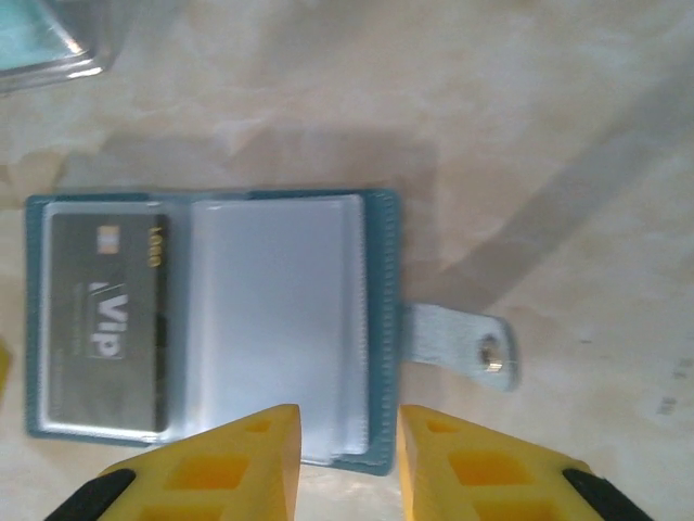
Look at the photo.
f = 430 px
Tell me how far into the scene pixel (151, 20) sits, measured from the camera.
Answer: 18.1 centimeters
Tell me by how much pixel (37, 109) is farther from the camera than pixel (641, 40).
Answer: 4.0 centimeters
Which would the camera see as farther away: pixel (192, 472) or pixel (549, 109)?
Answer: pixel (549, 109)
what depth is pixel (107, 187) at
Answer: 18.2 centimeters
How much distance separates the camera from pixel (501, 186)?
Answer: 15.6 centimeters
In the actual world, pixel (549, 109) is how far from pixel (641, 40)?
Answer: 3.8 centimeters
In three-dimensional space, how far apart are pixel (192, 472) and pixel (37, 109)?
Answer: 19.5 centimeters
